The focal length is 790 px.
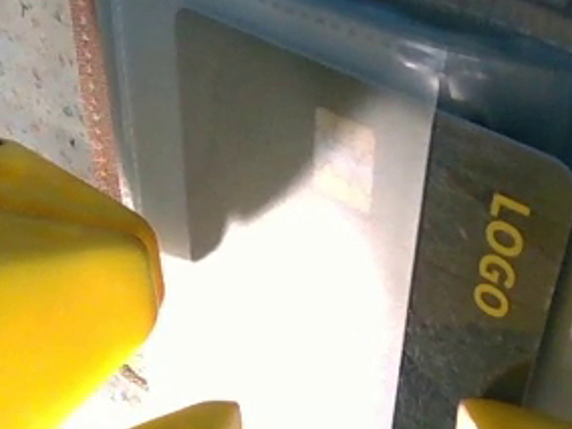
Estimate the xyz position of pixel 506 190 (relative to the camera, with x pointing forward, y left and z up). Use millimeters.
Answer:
(76, -22, 2)

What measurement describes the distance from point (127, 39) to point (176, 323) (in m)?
0.051

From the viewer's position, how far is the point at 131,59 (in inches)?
4.59

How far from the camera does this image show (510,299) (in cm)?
8.2

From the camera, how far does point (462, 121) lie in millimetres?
76

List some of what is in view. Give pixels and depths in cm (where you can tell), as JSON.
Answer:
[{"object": "clear plastic sleeve", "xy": [274, 260]}, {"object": "dark credit card", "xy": [496, 260], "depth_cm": 8.1}]

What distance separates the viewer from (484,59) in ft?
0.239

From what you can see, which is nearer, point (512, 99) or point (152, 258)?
point (512, 99)

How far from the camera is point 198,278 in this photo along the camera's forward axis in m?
0.129

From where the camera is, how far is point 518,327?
0.274ft

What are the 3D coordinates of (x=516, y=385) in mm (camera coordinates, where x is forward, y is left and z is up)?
(87, -26, -19)

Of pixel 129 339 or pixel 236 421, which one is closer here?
pixel 236 421

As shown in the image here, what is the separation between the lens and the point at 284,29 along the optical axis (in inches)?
3.52

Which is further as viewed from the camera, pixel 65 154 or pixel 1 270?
pixel 65 154

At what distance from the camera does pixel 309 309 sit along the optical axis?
0.360 feet

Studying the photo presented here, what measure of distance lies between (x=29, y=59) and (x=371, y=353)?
0.096 meters

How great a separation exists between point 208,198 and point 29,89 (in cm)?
6.7

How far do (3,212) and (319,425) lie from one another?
2.15 inches
